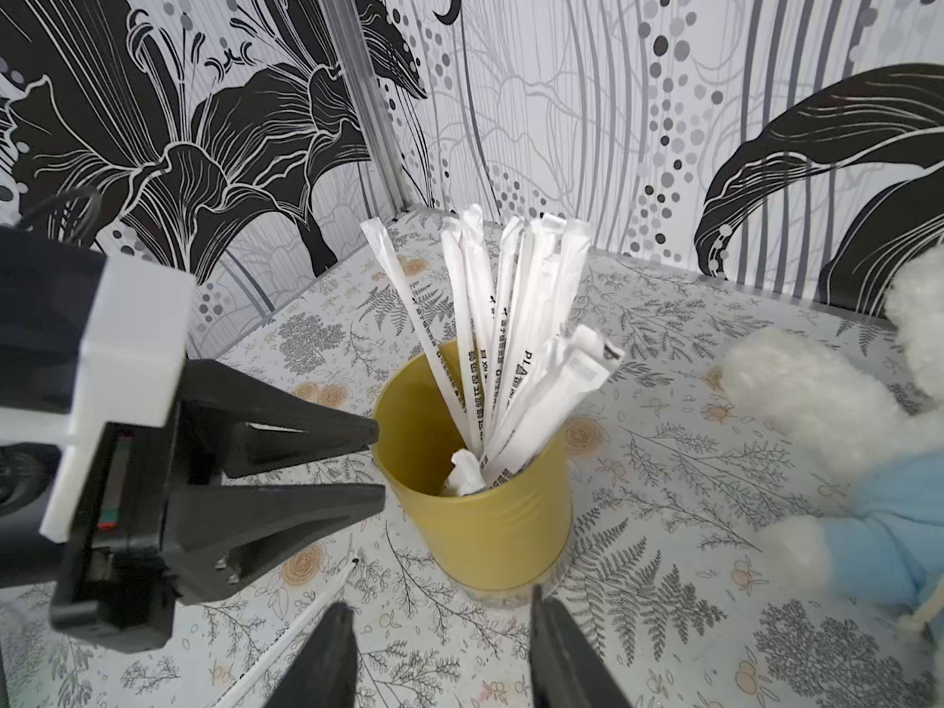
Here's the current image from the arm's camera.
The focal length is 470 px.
- Is the target, the mustard-yellow cup, left or right of where the fingers are?
- right
- Would the gripper still be short of the mustard-yellow cup after advancing 2 inches in the direction it points?
- yes
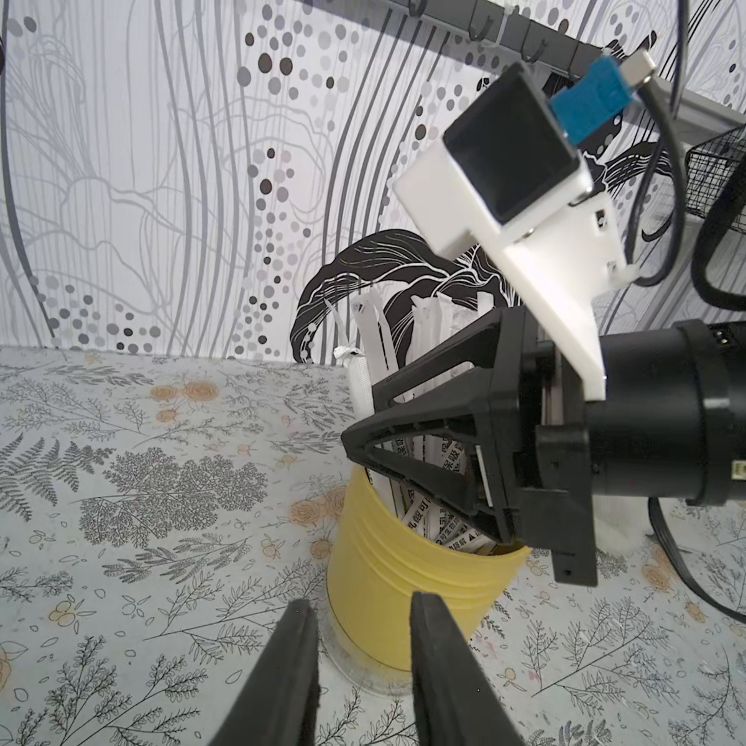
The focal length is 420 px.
- Is the target, the container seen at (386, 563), left or right of where the fingers are?
- right
- Would the gripper still be short of the container after advancing 2 inches in the direction it points?
- yes
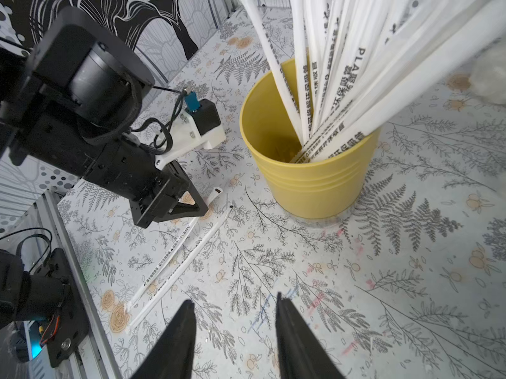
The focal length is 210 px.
- Is the target, the mustard-yellow cup, left or right of where the fingers are?
- right
- Would the gripper still be short of the mustard-yellow cup after advancing 5.6 inches in the direction it points?
- no
